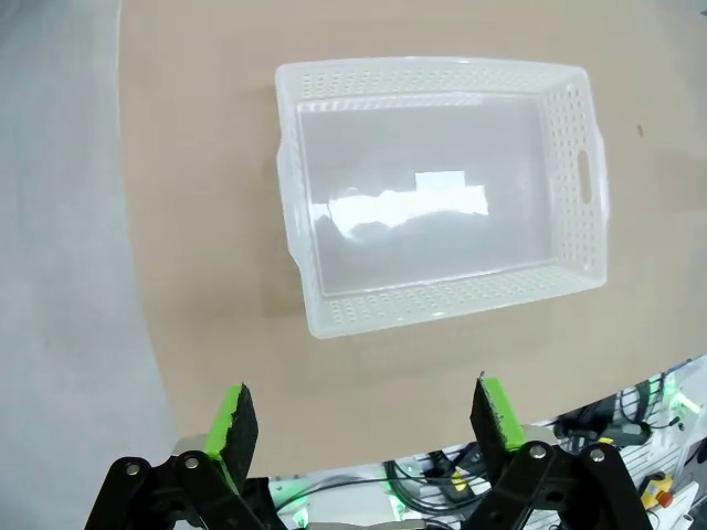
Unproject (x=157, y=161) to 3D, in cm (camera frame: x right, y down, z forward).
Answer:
(-18.6, -10.3, 33.9)

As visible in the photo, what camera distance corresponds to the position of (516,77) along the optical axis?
12.65 inches

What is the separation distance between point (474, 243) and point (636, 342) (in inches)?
11.80

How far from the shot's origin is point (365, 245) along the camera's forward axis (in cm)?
37.7

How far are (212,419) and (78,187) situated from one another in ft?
2.38

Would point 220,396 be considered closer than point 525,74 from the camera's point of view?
No

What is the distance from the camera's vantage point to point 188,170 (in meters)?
0.34

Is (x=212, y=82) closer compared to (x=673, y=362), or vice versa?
(x=212, y=82)

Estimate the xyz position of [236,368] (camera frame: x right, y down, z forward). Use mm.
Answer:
(-117, 98, 384)

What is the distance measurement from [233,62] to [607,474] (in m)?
0.40

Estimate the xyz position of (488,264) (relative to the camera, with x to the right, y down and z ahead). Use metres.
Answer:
(0.140, -0.007, 0.397)

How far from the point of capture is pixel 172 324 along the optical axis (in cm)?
36.8

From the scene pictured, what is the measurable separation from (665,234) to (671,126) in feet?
0.50

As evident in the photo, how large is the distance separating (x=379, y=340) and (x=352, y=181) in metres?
0.16

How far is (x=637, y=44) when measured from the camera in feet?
1.22

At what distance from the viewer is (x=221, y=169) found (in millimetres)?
349

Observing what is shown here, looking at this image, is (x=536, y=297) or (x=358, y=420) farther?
(x=358, y=420)

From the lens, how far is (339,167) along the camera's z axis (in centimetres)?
36.1

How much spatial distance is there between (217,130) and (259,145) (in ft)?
0.14

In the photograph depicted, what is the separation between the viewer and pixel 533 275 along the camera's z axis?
38.4 cm

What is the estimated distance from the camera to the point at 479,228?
388 mm
